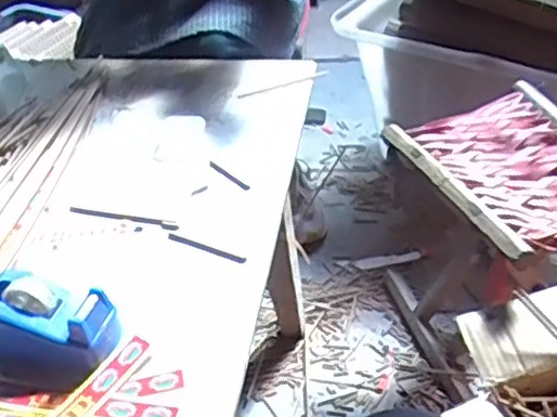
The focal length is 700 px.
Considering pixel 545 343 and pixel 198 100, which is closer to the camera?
pixel 545 343

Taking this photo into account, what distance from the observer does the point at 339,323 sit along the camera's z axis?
110.0 centimetres

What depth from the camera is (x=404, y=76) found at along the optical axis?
4.051 ft

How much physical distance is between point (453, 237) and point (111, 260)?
0.784m

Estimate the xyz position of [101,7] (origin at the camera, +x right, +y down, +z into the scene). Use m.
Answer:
(-0.265, -0.302, 1.060)

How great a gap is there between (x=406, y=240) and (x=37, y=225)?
76.1 centimetres

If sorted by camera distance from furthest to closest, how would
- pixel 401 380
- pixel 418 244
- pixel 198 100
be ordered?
pixel 418 244, pixel 401 380, pixel 198 100

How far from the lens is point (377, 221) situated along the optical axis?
4.182 feet

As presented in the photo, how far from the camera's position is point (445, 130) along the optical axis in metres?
0.962

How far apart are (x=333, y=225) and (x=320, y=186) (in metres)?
0.101

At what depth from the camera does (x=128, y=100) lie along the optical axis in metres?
0.852

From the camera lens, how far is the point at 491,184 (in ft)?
2.890

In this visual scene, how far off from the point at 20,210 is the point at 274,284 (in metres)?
0.428

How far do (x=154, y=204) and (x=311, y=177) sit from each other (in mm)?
704

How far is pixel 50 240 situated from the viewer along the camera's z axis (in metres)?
0.651

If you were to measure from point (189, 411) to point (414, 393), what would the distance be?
0.570 meters

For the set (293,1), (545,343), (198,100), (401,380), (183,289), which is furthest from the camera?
(293,1)

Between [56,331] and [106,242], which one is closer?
[56,331]

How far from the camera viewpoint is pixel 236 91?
0.849 metres

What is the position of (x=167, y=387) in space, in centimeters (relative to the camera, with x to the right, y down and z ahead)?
(-8.1, 13.1, 50.9)

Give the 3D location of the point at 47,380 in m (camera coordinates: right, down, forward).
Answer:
(-0.173, 0.129, 0.523)

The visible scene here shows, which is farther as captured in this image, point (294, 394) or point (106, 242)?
point (294, 394)

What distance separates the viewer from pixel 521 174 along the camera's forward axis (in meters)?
0.890
